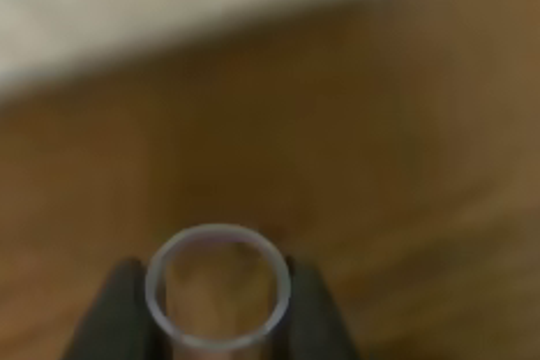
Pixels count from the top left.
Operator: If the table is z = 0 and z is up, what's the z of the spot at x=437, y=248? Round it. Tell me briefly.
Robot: Relative to the table, the height of the spot at x=437, y=248 is 0.00 meters.
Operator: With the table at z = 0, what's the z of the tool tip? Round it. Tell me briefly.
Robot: The fingertips are 0.17 meters off the table.
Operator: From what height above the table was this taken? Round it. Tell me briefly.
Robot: The camera is 0.28 meters above the table.
